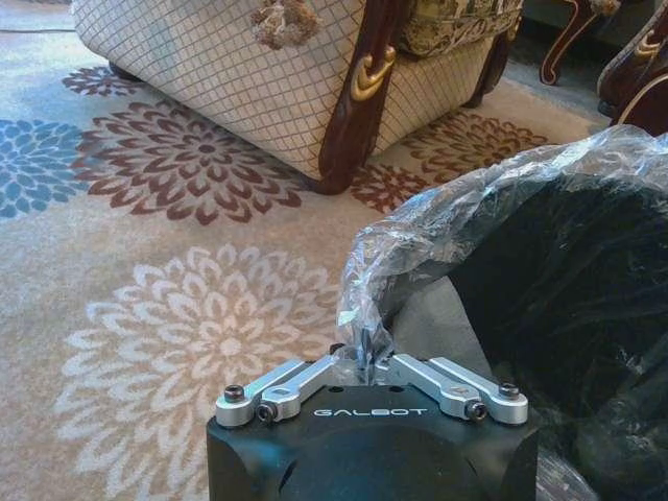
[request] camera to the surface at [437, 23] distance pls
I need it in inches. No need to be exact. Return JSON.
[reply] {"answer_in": 33}
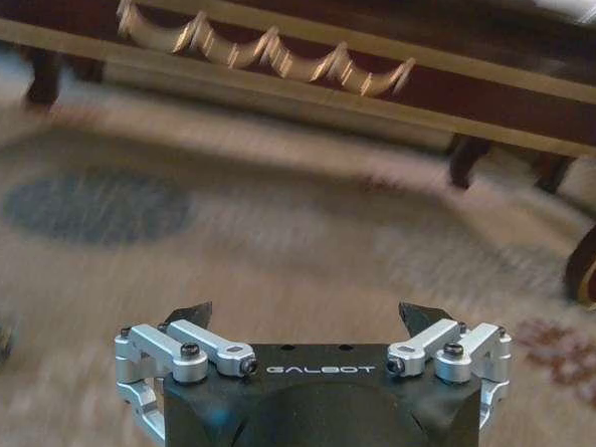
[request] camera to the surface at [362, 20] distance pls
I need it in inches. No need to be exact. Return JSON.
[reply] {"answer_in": 23}
